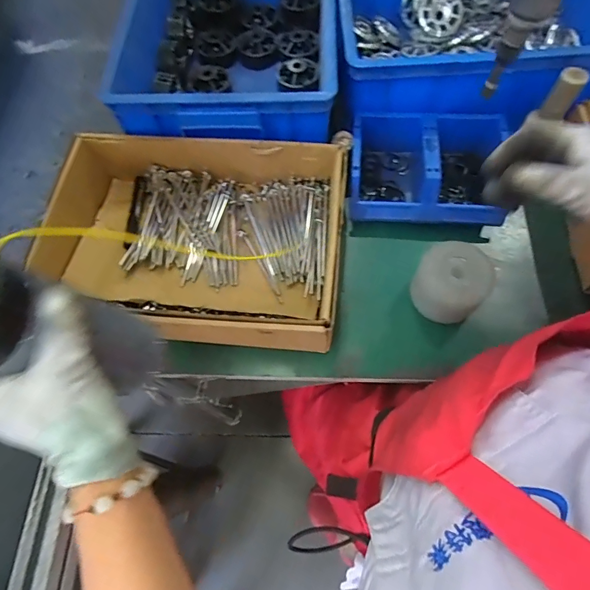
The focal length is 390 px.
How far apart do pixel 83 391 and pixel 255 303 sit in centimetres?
25.8

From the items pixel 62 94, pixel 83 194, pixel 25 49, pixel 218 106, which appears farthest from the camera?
pixel 25 49

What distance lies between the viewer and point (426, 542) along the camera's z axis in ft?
0.656

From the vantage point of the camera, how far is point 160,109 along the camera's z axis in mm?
505

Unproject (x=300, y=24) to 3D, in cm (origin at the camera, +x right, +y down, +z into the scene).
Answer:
(1.0, -48.2, 70.1)

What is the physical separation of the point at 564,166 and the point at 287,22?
59.7 cm

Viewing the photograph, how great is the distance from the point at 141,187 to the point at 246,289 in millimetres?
247

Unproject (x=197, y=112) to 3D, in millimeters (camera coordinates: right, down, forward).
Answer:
(-124, -233, 502)

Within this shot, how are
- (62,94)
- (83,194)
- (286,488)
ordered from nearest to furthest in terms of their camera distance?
(83,194)
(62,94)
(286,488)

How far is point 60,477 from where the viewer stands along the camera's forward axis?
0.820 ft

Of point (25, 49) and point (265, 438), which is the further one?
point (265, 438)

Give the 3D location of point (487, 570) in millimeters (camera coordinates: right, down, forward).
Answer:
(82, 117, 167)

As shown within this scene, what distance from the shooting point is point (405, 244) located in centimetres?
56.8

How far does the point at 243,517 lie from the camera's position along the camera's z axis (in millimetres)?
1070

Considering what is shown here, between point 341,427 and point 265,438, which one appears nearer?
point 341,427

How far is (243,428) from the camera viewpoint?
1.171m

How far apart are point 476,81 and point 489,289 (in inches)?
11.00

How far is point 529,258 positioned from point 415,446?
16.39 inches

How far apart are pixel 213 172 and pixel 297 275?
22.2 centimetres

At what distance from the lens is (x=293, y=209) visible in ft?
1.807

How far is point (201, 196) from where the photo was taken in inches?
22.25

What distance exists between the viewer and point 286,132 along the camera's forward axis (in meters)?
0.527

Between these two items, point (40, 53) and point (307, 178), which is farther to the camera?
point (40, 53)
